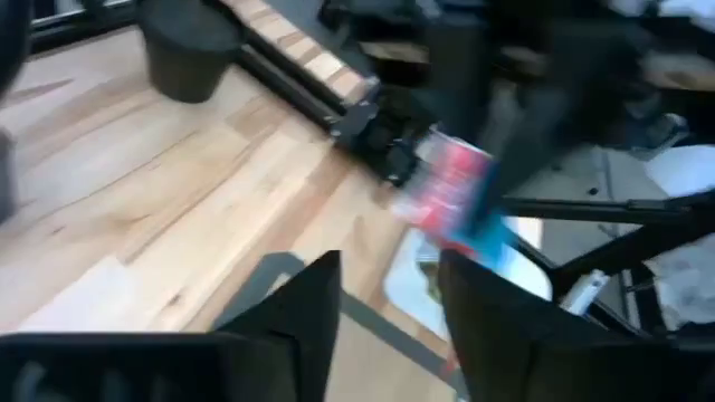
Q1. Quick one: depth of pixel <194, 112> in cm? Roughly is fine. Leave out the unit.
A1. 47

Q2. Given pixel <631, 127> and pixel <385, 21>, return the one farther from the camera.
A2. pixel <385, 21>

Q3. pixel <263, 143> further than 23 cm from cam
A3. Yes

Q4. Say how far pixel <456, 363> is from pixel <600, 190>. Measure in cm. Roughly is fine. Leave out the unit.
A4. 319

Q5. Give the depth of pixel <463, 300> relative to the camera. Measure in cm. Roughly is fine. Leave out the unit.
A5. 9

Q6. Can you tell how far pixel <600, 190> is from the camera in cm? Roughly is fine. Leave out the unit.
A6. 300

